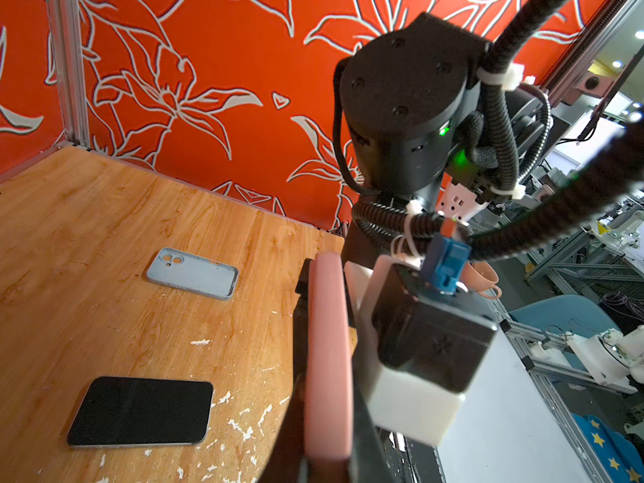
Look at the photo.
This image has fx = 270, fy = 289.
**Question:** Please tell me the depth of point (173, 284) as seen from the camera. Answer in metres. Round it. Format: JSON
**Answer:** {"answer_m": 0.48}

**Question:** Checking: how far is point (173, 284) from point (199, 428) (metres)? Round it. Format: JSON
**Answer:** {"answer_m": 0.22}

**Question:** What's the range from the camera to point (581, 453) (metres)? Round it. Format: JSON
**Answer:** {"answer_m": 0.62}

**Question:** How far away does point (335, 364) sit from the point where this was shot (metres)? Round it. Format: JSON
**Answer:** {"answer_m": 0.07}

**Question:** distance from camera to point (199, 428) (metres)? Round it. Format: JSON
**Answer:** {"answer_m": 0.36}

